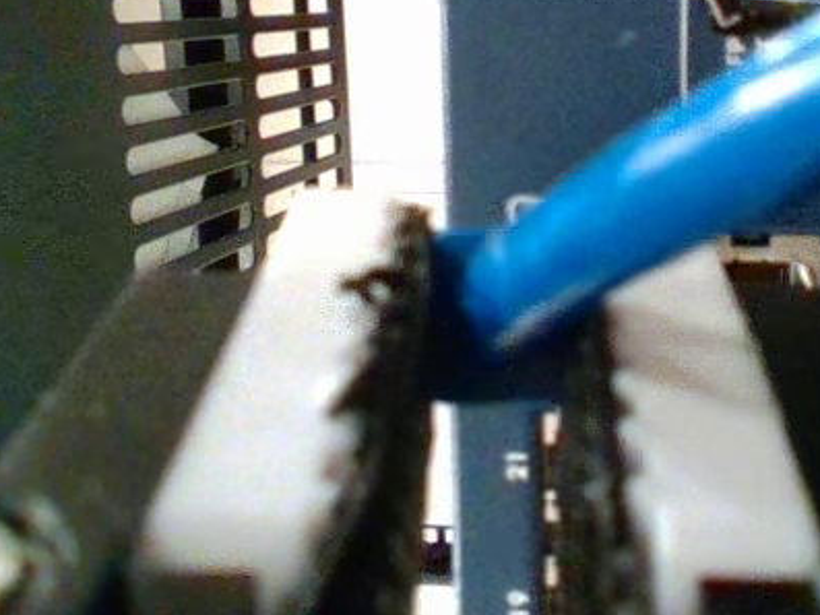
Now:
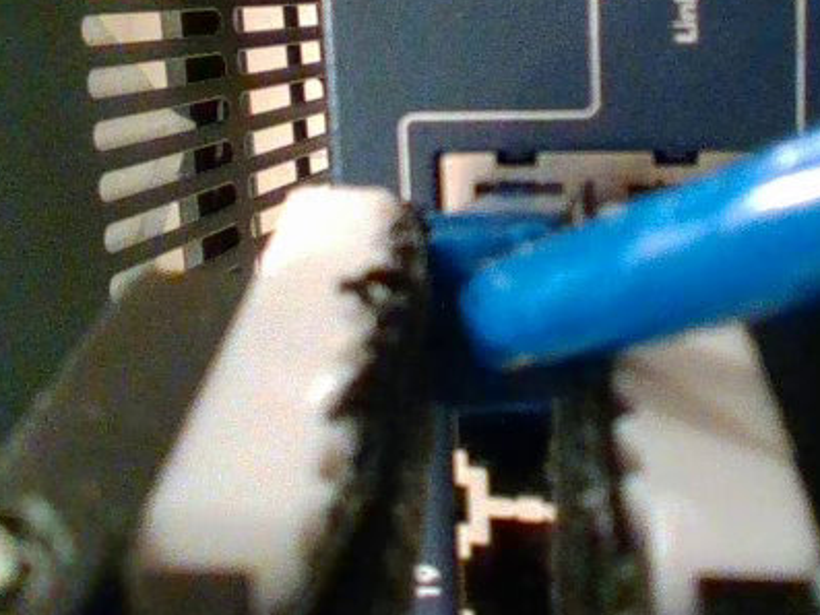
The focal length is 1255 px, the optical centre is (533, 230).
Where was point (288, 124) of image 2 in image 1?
[298, 147]
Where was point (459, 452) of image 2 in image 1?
[548, 493]
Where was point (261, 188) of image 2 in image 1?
[272, 209]
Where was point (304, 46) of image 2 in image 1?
[315, 69]
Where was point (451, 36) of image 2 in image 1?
[555, 128]
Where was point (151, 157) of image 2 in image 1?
[178, 180]
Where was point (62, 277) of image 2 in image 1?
[95, 297]
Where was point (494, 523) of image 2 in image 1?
hidden
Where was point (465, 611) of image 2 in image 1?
out of view
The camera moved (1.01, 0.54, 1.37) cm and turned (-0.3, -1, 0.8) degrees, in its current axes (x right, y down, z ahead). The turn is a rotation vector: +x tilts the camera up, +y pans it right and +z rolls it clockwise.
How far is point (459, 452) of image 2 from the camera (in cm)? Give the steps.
Match in image 1: (548, 493)
Lens distortion: small
With the camera's turn undone = (548, 493) rotated by (0.3, 1, -0.8) degrees = (574, 486)
Parallax in x = 574 - 459 = 115 px
Pixels from centre = 574 - 533 = 41 px
Depth = (focal length × move right - pixels from centre × move ahead) / parallax = (1255 × 1.01 - 41 × 1.37) / 115 = (1267.55 - 56.17) / 115 = 1211.38 / 115 = 10.5 cm
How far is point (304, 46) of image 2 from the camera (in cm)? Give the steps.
Match in image 1: (315, 69)
Lens distortion: small
With the camera's turn undone = (315, 69) rotated by (0.3, 1, -0.8) degrees = (335, 66)
Parallax in x = 335 - 304 = 31 px
Pixels from centre = 335 - 533 = -198 px
Depth = (focal length × move right - pixels from centre × move ahead) / parallax = (1255 × 1.01 - (-198) × 1.37) / 31 = (1267.55 - (-271.26)) / 31 = 1538.81 / 31 = 49.6 cm
